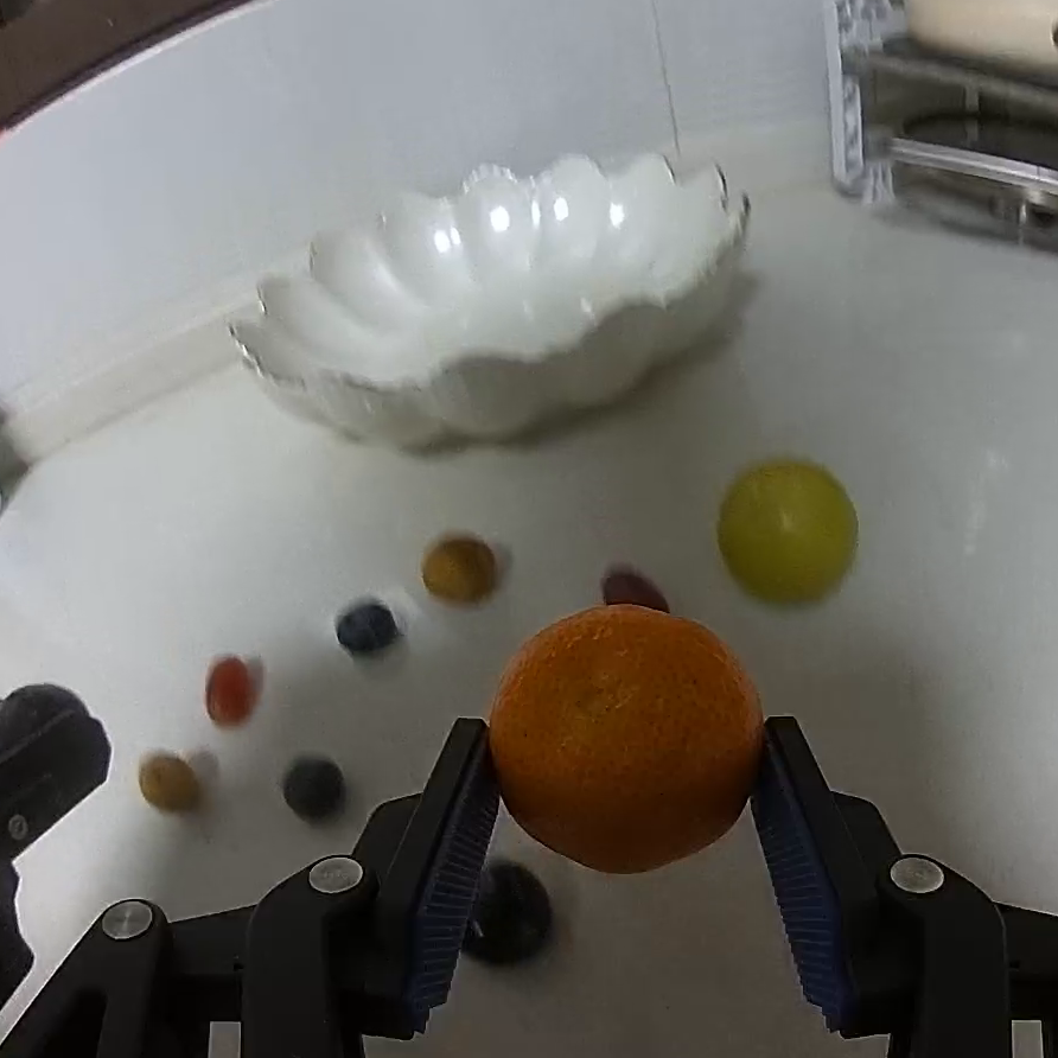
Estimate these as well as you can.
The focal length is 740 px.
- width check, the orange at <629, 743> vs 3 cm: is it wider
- yes
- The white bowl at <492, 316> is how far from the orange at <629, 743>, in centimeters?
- 37.8 cm
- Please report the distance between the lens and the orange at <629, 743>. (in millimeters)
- 101 mm
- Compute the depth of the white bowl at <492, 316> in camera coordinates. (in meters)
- 0.431 m
